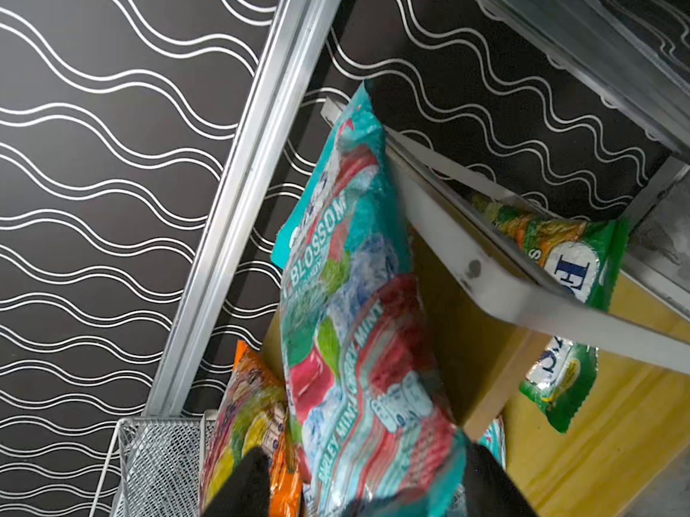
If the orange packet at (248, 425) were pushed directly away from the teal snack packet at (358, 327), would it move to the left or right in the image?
left

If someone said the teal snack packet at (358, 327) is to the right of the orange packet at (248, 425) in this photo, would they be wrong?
no

